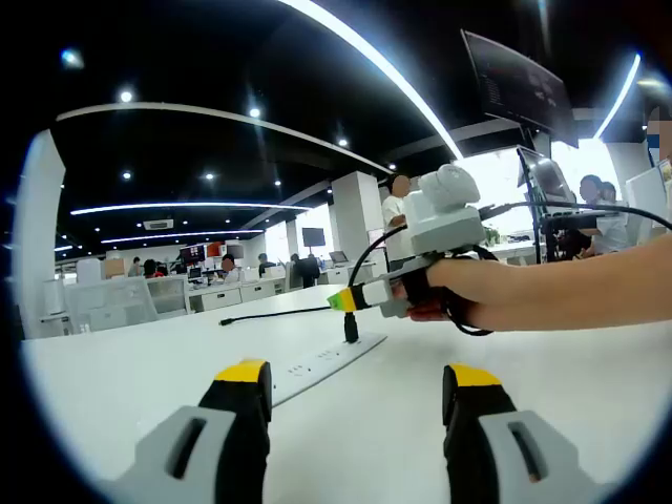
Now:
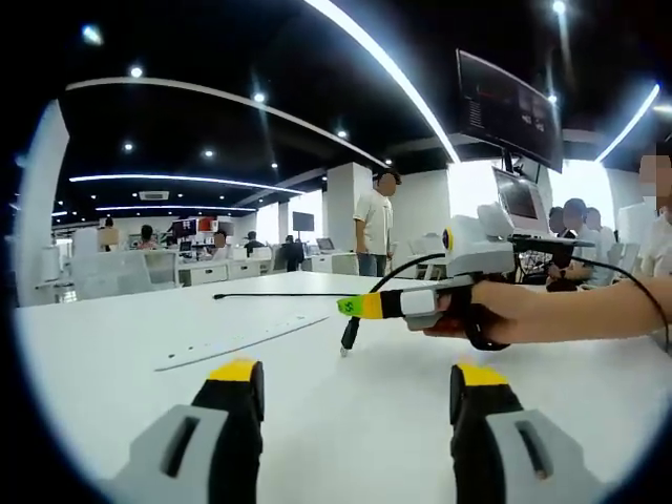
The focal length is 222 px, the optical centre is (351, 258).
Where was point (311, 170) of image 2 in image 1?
[315, 184]
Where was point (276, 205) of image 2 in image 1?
[283, 223]
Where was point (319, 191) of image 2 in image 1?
[326, 205]
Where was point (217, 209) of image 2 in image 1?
[225, 233]
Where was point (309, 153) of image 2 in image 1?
[311, 167]
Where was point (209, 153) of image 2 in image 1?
[210, 176]
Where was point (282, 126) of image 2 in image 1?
[281, 141]
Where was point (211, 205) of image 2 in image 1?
[218, 230]
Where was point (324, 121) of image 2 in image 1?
[323, 131]
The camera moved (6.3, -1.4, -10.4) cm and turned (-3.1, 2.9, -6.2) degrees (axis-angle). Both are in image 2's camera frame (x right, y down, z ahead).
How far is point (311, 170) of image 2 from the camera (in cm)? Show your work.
In image 1: (315, 184)
Lens distortion: small
With the camera's turn undone = (315, 184) rotated by (3.1, -2.9, 6.2) degrees = (312, 165)
Parallax in y = 165 − 170 = -5 px, too small to triangulate
Depth by eye ≈ 522.1 cm
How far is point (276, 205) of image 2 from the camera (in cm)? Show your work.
In image 1: (283, 223)
Lens distortion: small
With the camera's turn undone = (283, 223) rotated by (3.1, -2.9, 6.2) degrees = (275, 202)
Parallax in y = 202 − 205 = -3 px, too small to triangulate
Depth by eye ≈ 627.1 cm
